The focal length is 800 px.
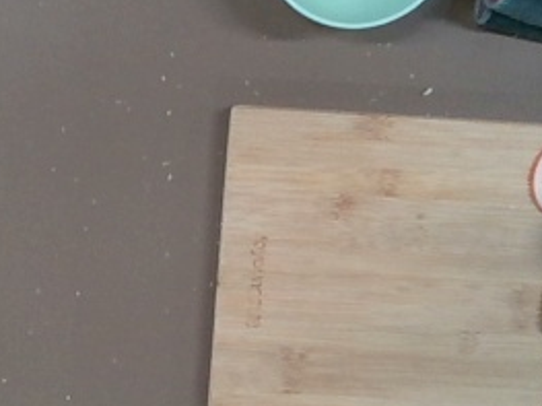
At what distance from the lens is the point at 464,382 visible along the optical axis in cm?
59.7

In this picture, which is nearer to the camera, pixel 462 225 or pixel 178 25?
pixel 178 25

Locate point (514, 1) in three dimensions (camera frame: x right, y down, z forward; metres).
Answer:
(0.147, -0.124, 0.509)

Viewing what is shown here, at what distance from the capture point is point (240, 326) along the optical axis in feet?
1.870

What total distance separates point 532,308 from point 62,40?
0.375 meters

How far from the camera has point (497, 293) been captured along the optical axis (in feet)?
1.910

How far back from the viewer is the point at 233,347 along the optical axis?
1.882 feet

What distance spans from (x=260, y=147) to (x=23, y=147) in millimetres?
164

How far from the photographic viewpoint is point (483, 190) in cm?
56.4

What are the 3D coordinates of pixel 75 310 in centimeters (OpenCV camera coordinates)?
(-14.3, 7.8, 56.9)

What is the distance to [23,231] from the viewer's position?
0.553m

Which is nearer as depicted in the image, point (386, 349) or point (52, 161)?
point (52, 161)

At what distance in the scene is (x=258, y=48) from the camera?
541 millimetres

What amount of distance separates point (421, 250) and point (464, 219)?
0.036 m

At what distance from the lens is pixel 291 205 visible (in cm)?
55.2

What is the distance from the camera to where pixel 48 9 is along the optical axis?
1.707ft

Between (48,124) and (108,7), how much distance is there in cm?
9.0

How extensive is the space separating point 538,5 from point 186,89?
228 mm

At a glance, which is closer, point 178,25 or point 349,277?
point 178,25

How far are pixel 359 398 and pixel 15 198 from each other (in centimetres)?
28.6

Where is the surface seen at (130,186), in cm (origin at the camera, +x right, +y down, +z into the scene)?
(-9.9, -1.2, 55.3)
